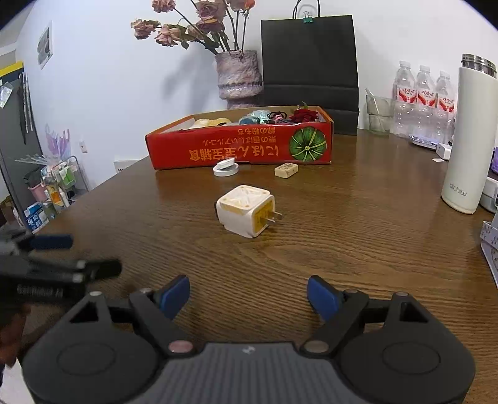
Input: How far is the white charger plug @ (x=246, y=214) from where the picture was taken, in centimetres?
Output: 20.3 centimetres
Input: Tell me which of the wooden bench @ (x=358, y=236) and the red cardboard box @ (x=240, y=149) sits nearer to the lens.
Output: the wooden bench
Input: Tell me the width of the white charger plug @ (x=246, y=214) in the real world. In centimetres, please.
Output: 5.6 centimetres
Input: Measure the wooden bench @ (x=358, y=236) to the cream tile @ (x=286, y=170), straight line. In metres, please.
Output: 0.152 metres
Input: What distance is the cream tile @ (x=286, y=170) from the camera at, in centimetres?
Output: 31.8 centimetres
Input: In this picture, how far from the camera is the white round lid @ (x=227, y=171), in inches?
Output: 13.6 inches
